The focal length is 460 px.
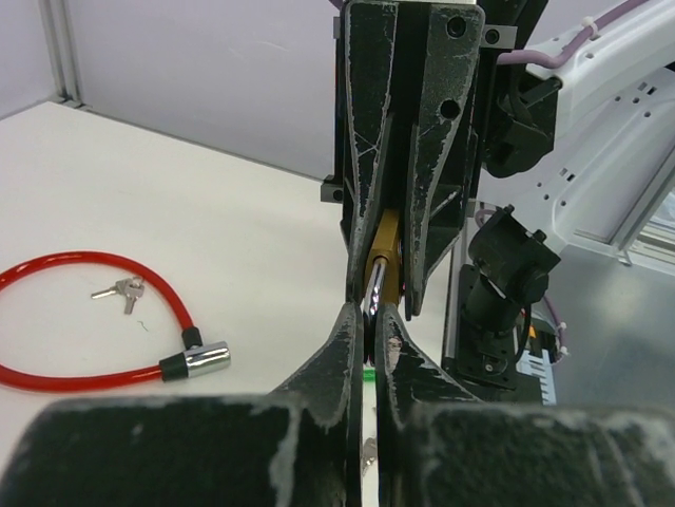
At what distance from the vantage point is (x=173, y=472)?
33 millimetres

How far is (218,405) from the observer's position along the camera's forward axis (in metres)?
0.036

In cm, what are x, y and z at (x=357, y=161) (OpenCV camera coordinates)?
(0.8, -3.6, 17.8)

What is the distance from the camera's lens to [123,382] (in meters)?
0.413

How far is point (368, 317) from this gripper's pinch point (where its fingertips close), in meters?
0.020

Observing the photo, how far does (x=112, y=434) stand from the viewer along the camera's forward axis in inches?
1.37

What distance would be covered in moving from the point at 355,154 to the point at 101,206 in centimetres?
52.6

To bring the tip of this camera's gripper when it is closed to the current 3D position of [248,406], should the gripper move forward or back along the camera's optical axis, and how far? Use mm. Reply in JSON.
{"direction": "back", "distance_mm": 113}

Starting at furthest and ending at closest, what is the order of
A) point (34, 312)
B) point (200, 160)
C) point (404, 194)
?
1. point (200, 160)
2. point (34, 312)
3. point (404, 194)

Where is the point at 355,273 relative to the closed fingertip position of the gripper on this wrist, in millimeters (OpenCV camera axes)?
(-5, -12, 14)

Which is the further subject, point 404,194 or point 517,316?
point 517,316

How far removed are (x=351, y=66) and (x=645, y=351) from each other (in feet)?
1.945

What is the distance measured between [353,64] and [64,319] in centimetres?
41.6

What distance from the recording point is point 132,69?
816 mm

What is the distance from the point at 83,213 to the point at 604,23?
59.3 cm

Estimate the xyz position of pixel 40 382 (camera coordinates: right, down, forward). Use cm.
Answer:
(-24.7, 10.8, 40.1)

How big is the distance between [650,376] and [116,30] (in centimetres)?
94.9

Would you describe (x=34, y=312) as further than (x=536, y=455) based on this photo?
Yes

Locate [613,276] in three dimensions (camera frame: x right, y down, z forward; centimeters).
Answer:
(44.4, 3.6, 69.3)

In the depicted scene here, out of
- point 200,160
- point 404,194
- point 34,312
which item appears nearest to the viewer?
point 404,194

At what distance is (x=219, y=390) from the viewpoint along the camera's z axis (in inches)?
17.00

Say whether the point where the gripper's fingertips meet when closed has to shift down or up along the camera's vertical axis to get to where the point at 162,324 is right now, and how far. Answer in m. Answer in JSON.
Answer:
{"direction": "down", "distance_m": 0.053}

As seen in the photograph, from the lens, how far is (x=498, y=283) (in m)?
0.465

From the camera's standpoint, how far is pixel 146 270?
52.2cm

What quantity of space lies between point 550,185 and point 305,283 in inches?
11.74

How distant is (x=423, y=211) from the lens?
168 mm

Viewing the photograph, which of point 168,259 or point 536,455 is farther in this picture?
point 168,259
